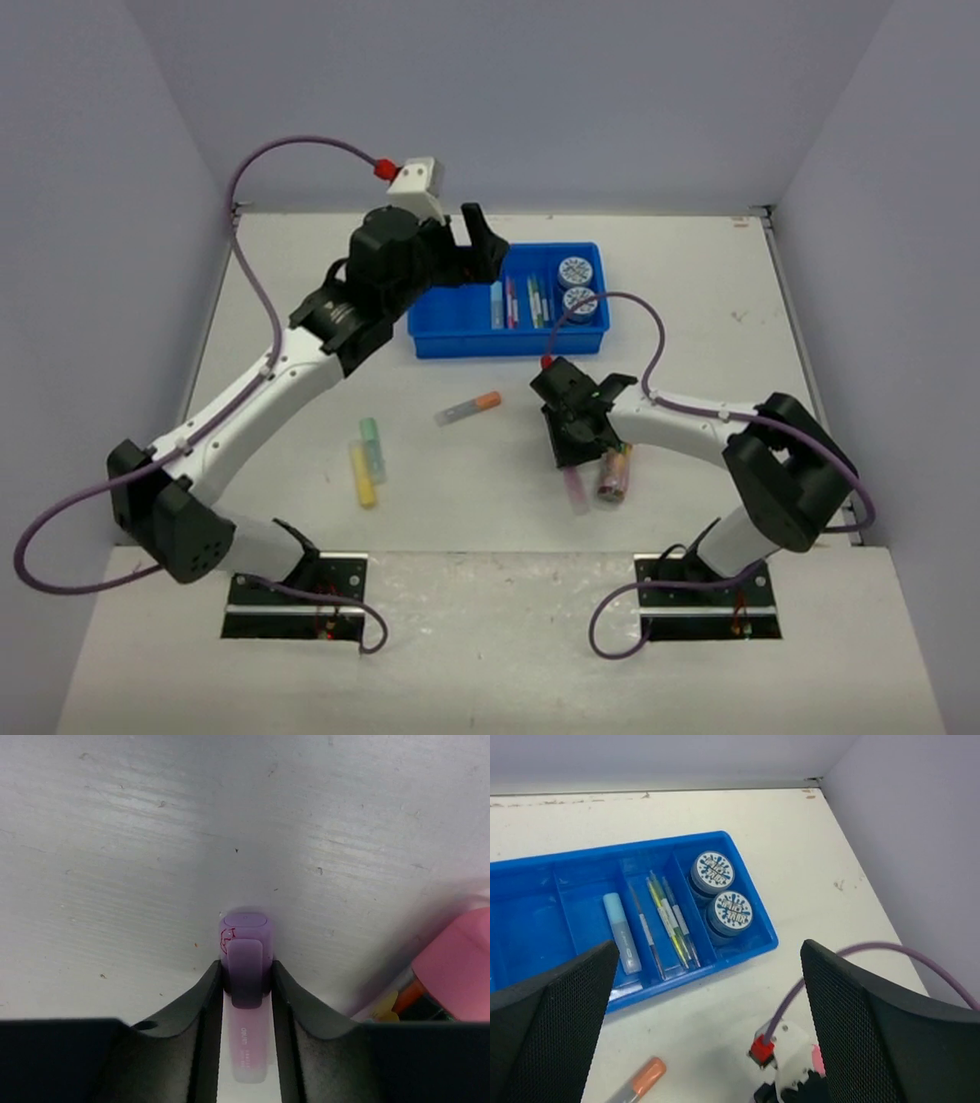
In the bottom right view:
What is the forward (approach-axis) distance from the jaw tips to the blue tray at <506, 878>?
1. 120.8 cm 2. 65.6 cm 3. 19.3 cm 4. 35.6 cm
3. 19.3 cm

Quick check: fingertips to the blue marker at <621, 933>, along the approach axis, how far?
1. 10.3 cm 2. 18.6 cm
2. 18.6 cm

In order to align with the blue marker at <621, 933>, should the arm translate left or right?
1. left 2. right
1. left

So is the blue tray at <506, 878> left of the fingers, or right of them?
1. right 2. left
2. left

